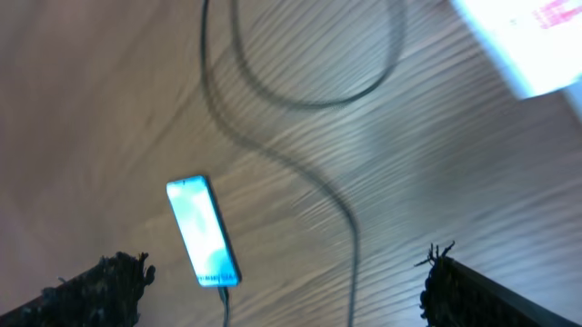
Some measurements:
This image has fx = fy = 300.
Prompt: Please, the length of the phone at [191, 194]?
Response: My estimate is 16.3 cm.

